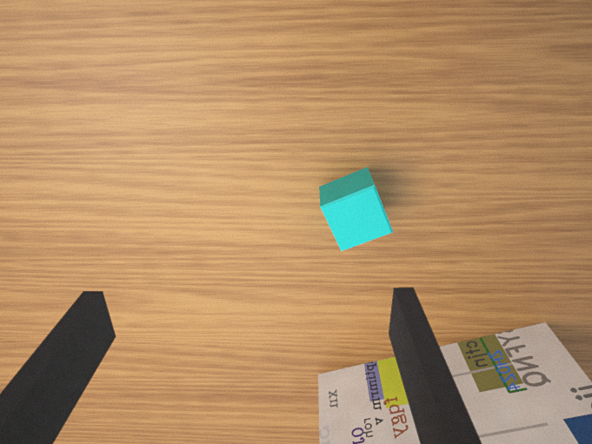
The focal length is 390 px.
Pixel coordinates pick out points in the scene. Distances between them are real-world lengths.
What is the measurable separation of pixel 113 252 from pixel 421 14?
0.20 metres

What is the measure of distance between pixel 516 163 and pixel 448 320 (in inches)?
3.93

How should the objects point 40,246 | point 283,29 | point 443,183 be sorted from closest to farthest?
point 283,29 → point 443,183 → point 40,246

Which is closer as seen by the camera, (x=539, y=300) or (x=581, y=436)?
(x=581, y=436)

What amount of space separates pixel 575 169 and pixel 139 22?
21.4 centimetres

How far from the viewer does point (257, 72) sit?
0.577ft

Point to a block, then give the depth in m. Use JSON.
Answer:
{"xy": [354, 209], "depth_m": 0.177}

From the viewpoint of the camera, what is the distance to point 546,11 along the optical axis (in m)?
0.16

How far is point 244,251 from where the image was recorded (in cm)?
21.9

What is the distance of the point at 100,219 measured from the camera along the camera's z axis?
8.40 inches

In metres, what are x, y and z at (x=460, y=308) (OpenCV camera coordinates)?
(0.097, 0.051, 0.232)

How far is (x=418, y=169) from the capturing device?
19.4 cm

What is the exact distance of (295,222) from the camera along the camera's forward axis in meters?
0.21

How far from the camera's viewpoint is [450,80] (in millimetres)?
175

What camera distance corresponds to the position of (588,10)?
0.16m

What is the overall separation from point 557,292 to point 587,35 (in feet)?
0.45

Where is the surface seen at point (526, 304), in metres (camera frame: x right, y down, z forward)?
(0.134, 0.048, 0.229)
